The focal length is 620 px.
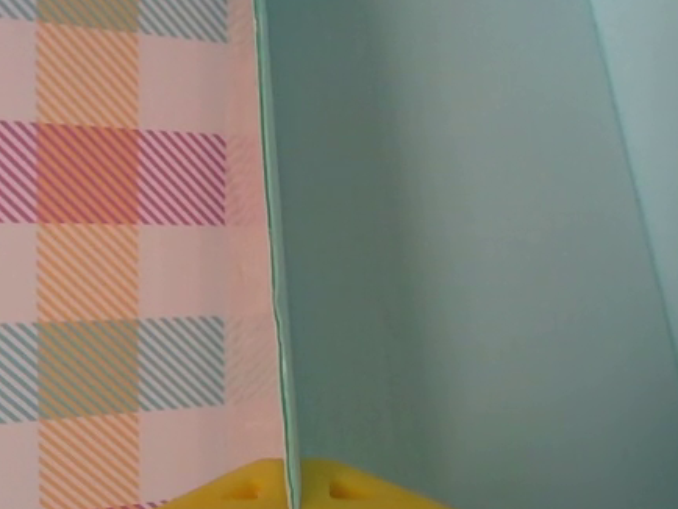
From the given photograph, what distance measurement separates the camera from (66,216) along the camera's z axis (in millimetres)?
529

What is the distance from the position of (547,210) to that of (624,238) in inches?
0.82

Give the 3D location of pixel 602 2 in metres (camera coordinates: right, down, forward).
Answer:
(0.065, -0.063, 0.158)

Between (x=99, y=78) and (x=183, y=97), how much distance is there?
0.077 m

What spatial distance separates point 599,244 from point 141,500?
0.537 m

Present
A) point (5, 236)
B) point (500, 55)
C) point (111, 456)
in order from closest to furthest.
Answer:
1. point (500, 55)
2. point (5, 236)
3. point (111, 456)

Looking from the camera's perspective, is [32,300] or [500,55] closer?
[500,55]

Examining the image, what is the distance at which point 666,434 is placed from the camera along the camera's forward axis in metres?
0.138

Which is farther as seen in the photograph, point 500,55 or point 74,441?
point 74,441

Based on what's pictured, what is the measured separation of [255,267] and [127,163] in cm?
17.1

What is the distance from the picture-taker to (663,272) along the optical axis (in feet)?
0.479

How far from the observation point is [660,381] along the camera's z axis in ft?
0.461

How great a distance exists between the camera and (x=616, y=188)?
0.490ft

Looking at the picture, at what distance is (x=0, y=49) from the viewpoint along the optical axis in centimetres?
50.4

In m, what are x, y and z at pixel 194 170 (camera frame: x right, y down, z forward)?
(-0.138, -0.079, 0.575)

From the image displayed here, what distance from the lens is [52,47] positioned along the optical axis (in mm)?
521

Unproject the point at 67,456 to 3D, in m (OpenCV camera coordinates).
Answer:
(-0.245, 0.183, 0.534)

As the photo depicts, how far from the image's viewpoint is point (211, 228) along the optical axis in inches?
22.95

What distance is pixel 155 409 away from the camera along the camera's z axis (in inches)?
22.24

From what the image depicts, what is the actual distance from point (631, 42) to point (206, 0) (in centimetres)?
50.4

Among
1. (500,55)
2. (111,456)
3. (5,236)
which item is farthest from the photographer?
(111,456)

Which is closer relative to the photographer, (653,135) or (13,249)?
(653,135)

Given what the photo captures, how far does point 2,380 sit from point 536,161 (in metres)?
0.515
